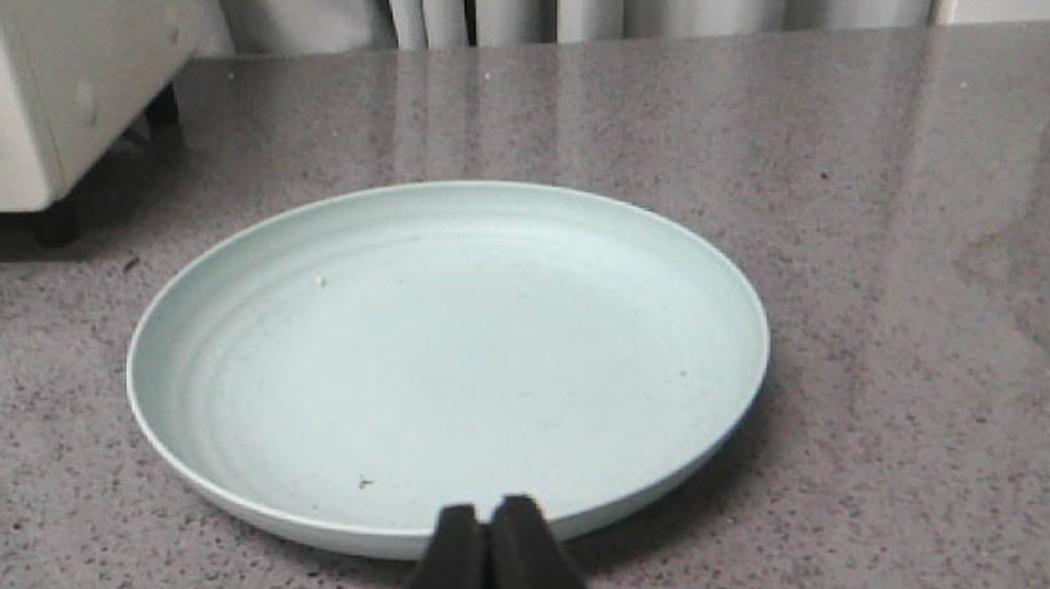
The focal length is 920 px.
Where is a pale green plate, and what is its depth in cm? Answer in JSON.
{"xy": [391, 355], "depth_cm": 31.9}
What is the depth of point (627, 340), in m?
0.321
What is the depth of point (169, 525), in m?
0.258
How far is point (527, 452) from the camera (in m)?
0.275
